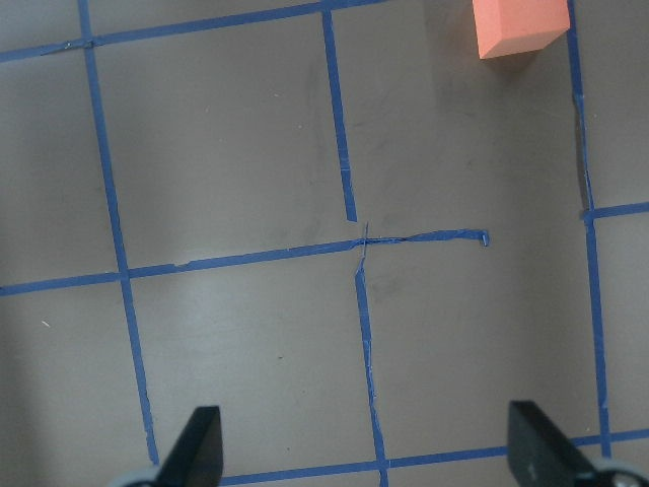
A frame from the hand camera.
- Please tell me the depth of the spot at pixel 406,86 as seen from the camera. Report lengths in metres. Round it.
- Looks like 0.47 metres.
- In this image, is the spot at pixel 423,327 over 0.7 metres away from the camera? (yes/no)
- No
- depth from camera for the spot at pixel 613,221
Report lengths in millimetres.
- Close to 477 millimetres.
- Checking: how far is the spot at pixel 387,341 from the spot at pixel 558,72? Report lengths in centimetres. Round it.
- About 32 centimetres.
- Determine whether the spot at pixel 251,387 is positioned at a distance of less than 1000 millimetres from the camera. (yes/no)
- Yes
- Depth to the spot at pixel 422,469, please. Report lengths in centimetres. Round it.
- It's 51 centimetres away.
